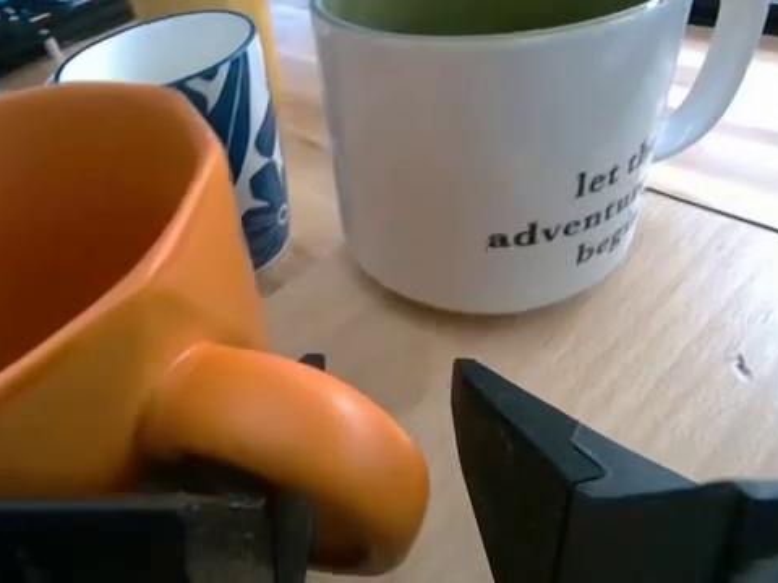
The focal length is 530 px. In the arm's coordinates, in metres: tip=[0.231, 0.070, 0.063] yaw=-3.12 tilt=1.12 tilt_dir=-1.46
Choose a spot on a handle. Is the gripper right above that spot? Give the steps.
Handle: pixel (299, 446)
Spot straight below the gripper: (409, 471)
Error right in the picture ≈ -0.009 m
Error up in the picture ≈ -0.034 m (measured parallel to the ground, though from here the point appears above the landing spot)
Picture right, in the arm's axes = (cos(yaw), sin(yaw)) = (cos(-3.12), sin(-3.12)) = (-1.000, -0.022)
Picture up, in the arm's axes = (-sin(yaw), cos(yaw)) = (0.022, -1.000)
Move = error right × picture right + error up × picture up = -0.009 × (-1.000, -0.022) + (-0.034) × (0.022, -1.000) = (0.008, 0.034) m
Target = tip + move = (0.231, 0.070) + (0.008, 0.034) = (0.239, 0.104) m
Distance to move = √(0.008² + 0.034²) = 0.035 m
Lined up (within 0.02 m)? 0.035 ≥ 0.02, so no
